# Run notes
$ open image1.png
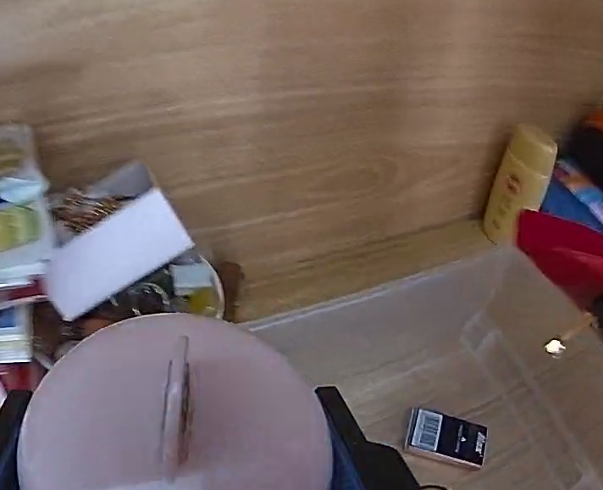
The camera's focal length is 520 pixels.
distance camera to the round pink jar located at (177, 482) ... 7.2cm.
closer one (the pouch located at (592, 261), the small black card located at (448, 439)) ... The pouch.
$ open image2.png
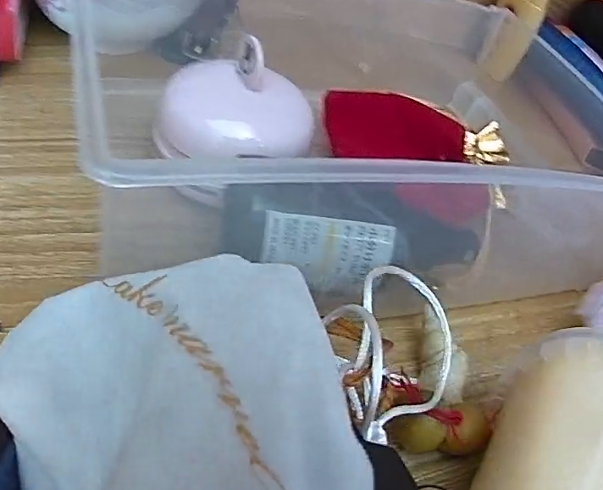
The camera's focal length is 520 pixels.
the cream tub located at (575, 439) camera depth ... 11.3cm.
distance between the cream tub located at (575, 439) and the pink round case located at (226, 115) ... 14.7cm.
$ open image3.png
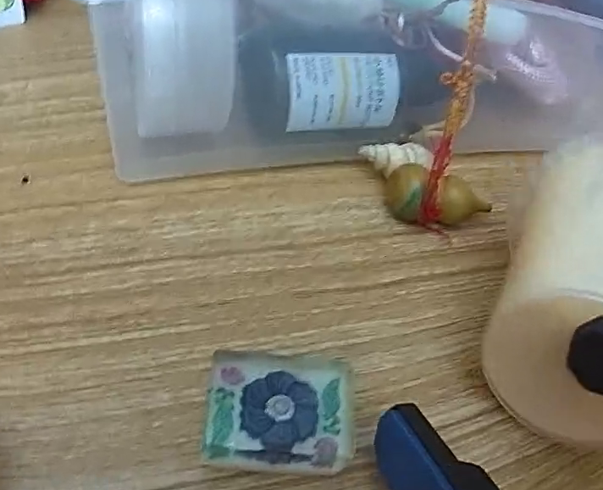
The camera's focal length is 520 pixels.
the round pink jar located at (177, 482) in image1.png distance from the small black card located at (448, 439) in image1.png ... 23.5cm.
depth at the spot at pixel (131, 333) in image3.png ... 13.4cm.
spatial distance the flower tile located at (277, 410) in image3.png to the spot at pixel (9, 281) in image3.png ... 8.7cm.
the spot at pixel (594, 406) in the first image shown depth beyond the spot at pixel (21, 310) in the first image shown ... 12.4cm.
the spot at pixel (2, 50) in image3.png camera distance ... 21.8cm.
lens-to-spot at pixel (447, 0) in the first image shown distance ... 30.2cm.
